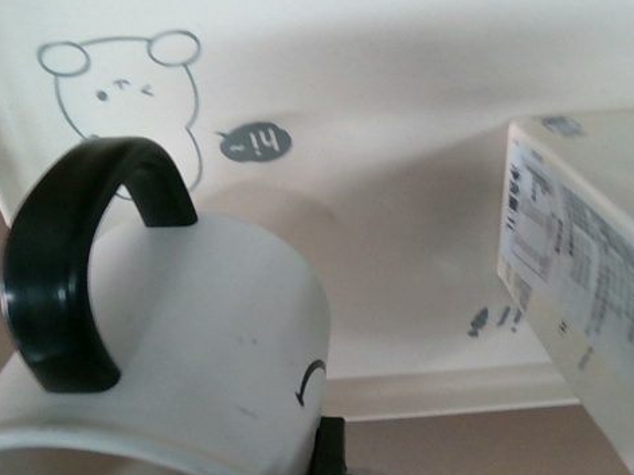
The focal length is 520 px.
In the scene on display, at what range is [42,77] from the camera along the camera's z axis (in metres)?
0.197

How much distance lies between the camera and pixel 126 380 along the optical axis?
0.104 meters

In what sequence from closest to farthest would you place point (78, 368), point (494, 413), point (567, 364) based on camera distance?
point (78, 368), point (567, 364), point (494, 413)

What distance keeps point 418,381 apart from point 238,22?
181 mm

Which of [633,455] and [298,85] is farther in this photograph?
[298,85]

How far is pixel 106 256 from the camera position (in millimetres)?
133

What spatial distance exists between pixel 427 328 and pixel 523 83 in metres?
0.115

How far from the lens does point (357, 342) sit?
247mm

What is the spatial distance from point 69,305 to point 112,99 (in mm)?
135

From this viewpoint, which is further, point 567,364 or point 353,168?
point 353,168

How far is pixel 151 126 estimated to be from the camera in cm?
20.4

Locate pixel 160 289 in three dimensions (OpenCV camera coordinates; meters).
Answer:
(-0.037, 0.012, 0.125)

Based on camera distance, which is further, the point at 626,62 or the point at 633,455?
the point at 626,62

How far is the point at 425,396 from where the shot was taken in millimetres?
256

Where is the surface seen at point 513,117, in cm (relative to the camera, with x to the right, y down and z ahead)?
(7.6, -4.6, 19.7)

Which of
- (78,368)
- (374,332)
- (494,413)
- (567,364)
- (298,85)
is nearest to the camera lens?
(78,368)

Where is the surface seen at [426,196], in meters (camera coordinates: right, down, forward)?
(0.045, -0.017, 0.213)

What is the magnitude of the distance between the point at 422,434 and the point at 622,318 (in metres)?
0.161

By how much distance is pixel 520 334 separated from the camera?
0.242 m

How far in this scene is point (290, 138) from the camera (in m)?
0.204

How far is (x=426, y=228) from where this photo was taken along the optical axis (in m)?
0.220

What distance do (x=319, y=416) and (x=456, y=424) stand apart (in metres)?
0.157

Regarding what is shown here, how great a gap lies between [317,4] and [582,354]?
0.147 meters
